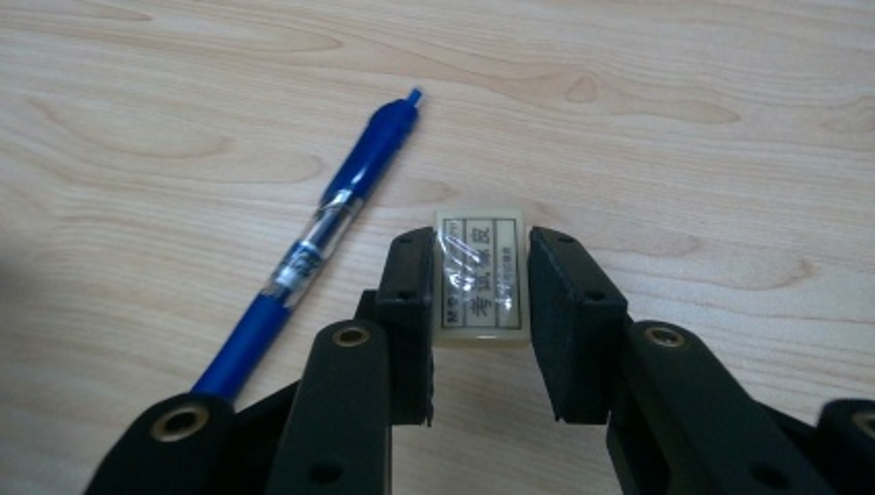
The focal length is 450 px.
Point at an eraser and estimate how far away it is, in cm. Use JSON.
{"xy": [479, 271], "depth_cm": 10.0}
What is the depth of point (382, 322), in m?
0.08
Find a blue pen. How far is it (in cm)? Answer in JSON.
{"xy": [318, 234], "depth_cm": 14.6}
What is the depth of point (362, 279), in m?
0.15
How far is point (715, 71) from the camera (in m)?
0.18
